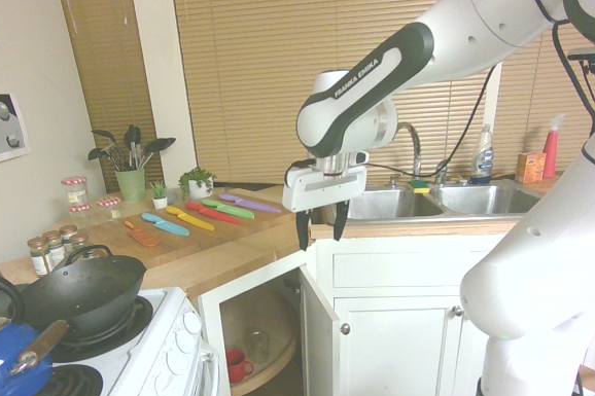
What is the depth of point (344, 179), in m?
0.844
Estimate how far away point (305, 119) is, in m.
0.650
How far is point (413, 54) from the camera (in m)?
0.505
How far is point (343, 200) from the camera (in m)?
0.872
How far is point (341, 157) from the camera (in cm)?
77.8
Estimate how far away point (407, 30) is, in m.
0.508
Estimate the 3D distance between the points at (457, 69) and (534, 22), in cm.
8.9
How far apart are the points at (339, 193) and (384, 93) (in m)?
0.314
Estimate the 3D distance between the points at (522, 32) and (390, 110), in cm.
23.9
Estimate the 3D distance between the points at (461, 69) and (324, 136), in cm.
20.3
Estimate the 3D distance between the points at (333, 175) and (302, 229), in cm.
13.1
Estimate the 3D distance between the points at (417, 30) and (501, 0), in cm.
9.2
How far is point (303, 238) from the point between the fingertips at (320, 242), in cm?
5.6
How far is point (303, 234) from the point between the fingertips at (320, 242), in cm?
6.3
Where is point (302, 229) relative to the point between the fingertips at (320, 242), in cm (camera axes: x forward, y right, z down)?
-4.5, -4.5, -2.6
